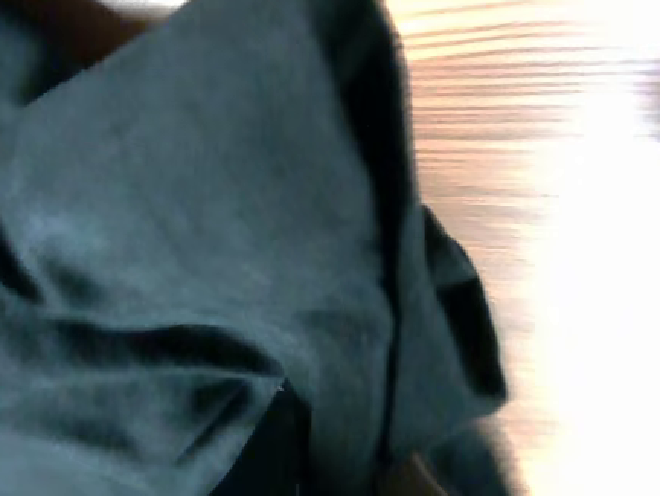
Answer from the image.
Q1. how far ahead along the gripper direction is the black fabric at (159, 206)
A1. roughly 45 mm

Q2. Vertically, in the tool's frame, how far is it from the tool tip's line to the black fabric at (159, 206)?
A2. up: 21 mm

Q3. Left/right offset of the black fabric at (159, 206) with respect to the end effector?
A3. left: 46 mm

